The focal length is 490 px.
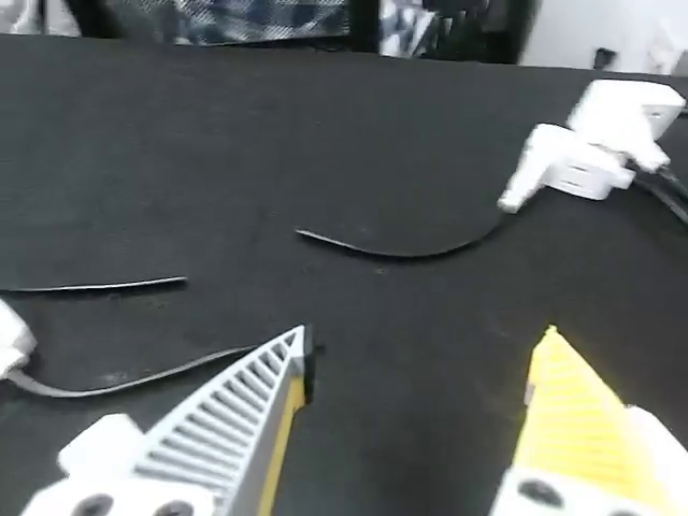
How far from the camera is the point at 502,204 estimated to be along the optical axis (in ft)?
0.877

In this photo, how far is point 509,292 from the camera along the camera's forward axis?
233 millimetres

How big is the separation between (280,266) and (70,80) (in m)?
0.226

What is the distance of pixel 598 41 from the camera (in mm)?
1231

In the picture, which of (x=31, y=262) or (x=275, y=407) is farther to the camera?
(x=31, y=262)

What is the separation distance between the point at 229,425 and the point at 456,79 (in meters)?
0.320

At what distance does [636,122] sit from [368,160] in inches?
5.73

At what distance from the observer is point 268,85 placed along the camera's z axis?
341 millimetres

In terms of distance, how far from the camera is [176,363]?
20.7cm

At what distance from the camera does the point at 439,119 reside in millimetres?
319

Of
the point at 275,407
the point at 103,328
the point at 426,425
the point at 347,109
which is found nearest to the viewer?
the point at 275,407

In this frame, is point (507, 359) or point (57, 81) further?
point (57, 81)

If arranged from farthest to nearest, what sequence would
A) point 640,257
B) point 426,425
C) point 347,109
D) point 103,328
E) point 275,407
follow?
point 347,109
point 640,257
point 103,328
point 426,425
point 275,407

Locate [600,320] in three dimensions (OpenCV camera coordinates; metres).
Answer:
(0.121, 0.030, 0.224)

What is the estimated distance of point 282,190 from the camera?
27.5 centimetres

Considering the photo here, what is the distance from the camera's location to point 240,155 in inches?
11.56

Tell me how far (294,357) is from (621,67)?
52.97 inches

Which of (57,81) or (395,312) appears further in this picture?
(57,81)

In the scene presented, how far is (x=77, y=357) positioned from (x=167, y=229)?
0.077 m

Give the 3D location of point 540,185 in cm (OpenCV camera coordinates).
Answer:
(11.5, -3.9, 27.5)

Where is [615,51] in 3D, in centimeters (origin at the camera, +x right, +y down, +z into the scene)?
(68.1, -49.5, 118.5)

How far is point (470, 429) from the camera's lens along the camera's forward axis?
0.628 ft

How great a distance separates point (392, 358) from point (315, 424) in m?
0.043
